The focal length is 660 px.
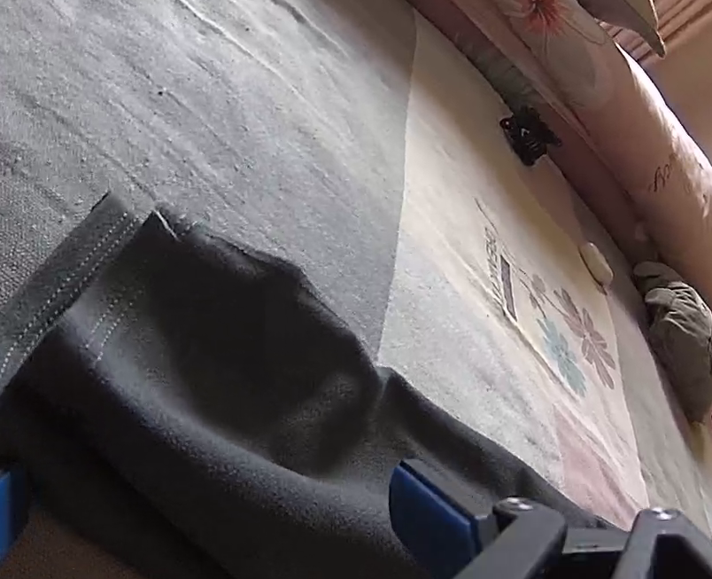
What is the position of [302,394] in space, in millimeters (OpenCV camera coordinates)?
(-17, 33, 210)

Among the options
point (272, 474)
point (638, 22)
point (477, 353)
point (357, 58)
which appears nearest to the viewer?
point (272, 474)

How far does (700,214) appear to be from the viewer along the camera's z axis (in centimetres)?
100.8

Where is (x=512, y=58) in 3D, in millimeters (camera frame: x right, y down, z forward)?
(239, -330, 907)

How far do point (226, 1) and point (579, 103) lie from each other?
0.68 metres

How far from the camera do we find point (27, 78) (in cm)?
21.6

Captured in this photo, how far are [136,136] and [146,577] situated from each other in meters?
0.17

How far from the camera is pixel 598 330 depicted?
654 mm

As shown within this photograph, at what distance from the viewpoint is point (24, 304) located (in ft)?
0.53

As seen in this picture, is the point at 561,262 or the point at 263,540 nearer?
the point at 263,540

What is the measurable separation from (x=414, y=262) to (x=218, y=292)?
0.18m

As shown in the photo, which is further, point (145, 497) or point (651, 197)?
point (651, 197)

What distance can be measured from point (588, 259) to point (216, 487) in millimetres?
681

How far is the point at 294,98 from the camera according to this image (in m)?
0.38

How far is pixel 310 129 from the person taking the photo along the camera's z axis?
36.4 cm

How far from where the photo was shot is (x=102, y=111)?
237 millimetres

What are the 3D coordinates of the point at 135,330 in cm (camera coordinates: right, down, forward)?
(-6.1, 1.1, 17.5)

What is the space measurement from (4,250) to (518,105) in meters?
0.89

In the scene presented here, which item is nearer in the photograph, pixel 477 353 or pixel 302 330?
pixel 302 330

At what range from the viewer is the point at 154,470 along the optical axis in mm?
154

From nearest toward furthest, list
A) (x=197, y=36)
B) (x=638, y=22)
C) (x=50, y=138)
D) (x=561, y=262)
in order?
(x=50, y=138), (x=197, y=36), (x=561, y=262), (x=638, y=22)

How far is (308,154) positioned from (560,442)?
0.792 ft

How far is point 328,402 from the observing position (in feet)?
0.71
